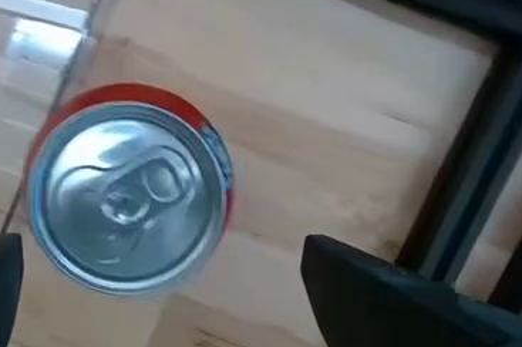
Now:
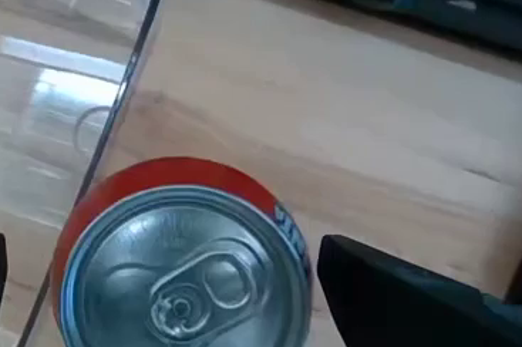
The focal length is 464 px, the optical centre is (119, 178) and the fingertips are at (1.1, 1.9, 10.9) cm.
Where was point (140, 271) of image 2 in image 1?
[93, 171]
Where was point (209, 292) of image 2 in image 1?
[148, 188]
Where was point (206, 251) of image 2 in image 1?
[147, 156]
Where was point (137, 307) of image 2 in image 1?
[90, 200]
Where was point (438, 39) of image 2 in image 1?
out of view
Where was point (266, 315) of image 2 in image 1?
[191, 208]
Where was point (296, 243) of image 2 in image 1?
[219, 155]
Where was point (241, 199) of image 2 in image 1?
[176, 116]
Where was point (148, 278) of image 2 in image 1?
[100, 176]
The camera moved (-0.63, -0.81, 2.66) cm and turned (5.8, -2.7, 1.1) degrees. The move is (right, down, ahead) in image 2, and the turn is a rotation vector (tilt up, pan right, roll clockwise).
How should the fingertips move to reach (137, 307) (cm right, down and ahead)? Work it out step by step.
In image 1: (90, 200)
Lens distortion: small
With the camera's turn undone = (90, 200) rotated by (-5.8, 2.7, -1.1) degrees = (113, 248)
Parallax in y = 248 - 307 = -59 px
Pixels from centre = 248 - 178 = 70 px
Depth = (focal length · move down - pixels from centre · move ahead) / parallax = (464 · (-0.81) - 70 · 2.66) / (-59) = (-375.84 - 186.2) / (-59) = -562.04 / (-59) = 9.5 cm
Right of the camera = (x - centre x) · depth / focal length = (137 - 119) · 9.5 / 464 = 0.4 cm
Down from the camera = (y - centre y) · depth / focal length = (307 - 178) · 9.5 / 464 = 2.6 cm
Offset = (right, down, depth) - fingertips = (0.4, 2.6, 9.5) - (1.1, 1.9, 10.9) = (-0.7, 0.7, -1.4) cm
Would closing now pinch that exact spot? yes
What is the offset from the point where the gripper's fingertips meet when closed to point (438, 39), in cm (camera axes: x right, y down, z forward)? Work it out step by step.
In image 1: out of view, so can't triangulate
Depth by eye ≈ 20.4 cm
Right of the camera ≈ 14.2 cm
Down from the camera ≈ -6.2 cm
Offset = (right, down, depth) - fingertips = (14.2, -6.2, 20.4) - (1.1, 1.9, 10.9) = (13.1, -8.1, 9.5) cm
Would closing now pinch that exact spot? no
